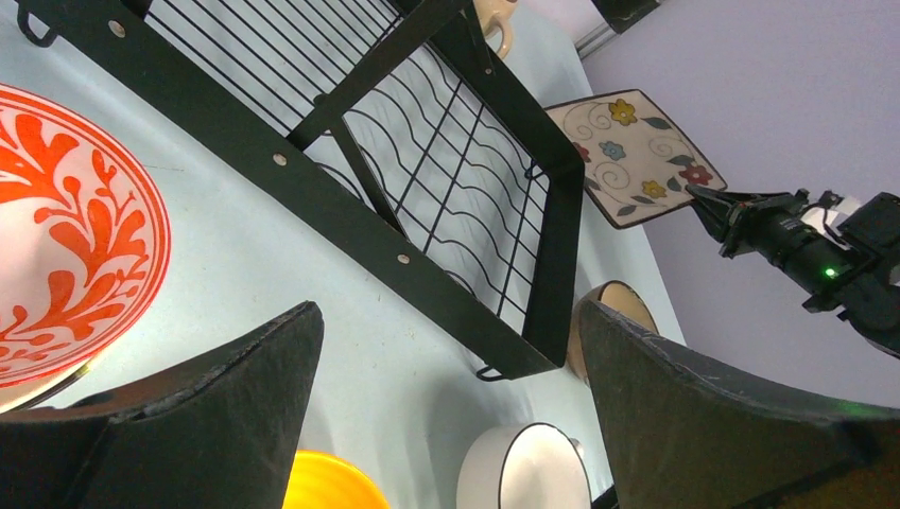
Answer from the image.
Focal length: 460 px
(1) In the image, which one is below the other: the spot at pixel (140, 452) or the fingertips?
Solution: the spot at pixel (140, 452)
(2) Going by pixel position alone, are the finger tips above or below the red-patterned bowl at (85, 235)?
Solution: below
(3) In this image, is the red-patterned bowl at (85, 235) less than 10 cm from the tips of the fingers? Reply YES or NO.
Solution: NO
